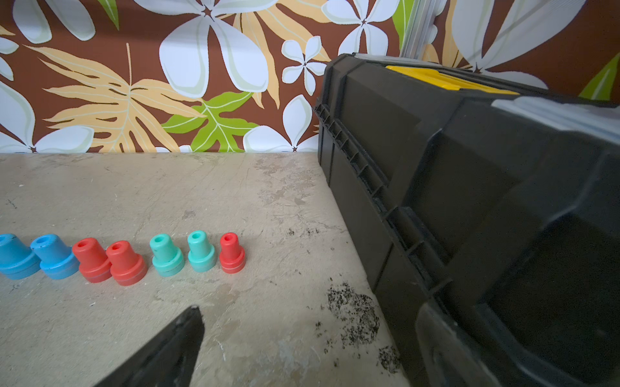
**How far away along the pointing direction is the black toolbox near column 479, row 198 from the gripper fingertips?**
The black toolbox near column 479, row 198: 3.5 cm.

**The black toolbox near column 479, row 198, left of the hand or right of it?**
Confirmed: right.

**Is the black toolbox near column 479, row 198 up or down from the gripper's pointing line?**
Shift up.

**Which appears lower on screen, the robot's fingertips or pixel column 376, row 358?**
Pixel column 376, row 358 is lower in the picture.

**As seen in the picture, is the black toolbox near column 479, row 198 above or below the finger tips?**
The black toolbox near column 479, row 198 appears above the finger tips in the picture.

